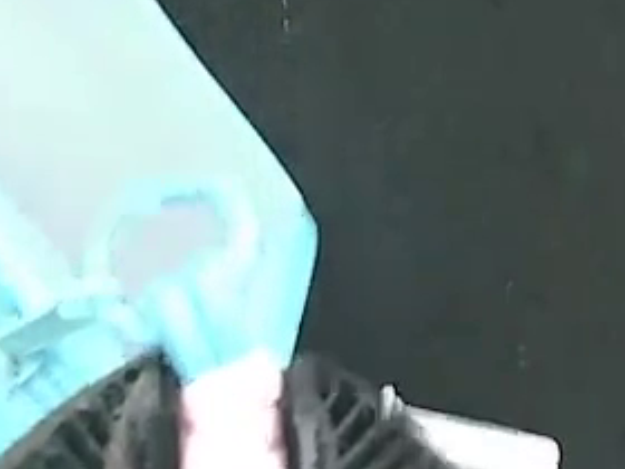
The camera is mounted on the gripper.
How far into the scene is the spot at <175, 23>, counting from the camera in cm?
Roughly 34.2 centimeters
The spot at <449, 412> is how far from the camera in cm?
Roughly 35.1 centimeters
How far does the spot at <503, 206> lie from the point of view of this shot in cm?
Roughly 37.3 centimeters
Estimate how far from the lens the spot at <554, 70> is. Report lengths in cm.
Roughly 39.2 centimeters
